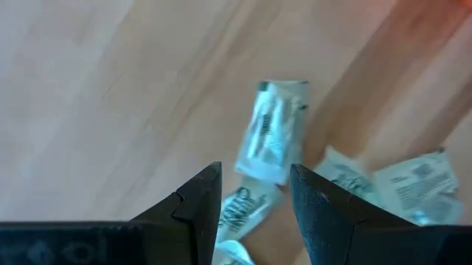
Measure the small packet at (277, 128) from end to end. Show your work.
Real size ≈ 6.8 cm
Opposite edges: (262, 180), (292, 81)
Apparent size = √((292 - 262)² + (180 - 81)²) = 103 px
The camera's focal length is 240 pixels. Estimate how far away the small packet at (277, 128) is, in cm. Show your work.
Depth = focal length × real size / apparent size = 240 × 6.8 / 103 = 15.8 cm
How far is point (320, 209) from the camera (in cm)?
8.0
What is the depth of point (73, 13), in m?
0.15
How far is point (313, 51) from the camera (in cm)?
15.5
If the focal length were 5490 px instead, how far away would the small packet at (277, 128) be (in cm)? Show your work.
Depth = focal length × real size / apparent size = 5490 × 6.8 / 103 = 362.4 cm
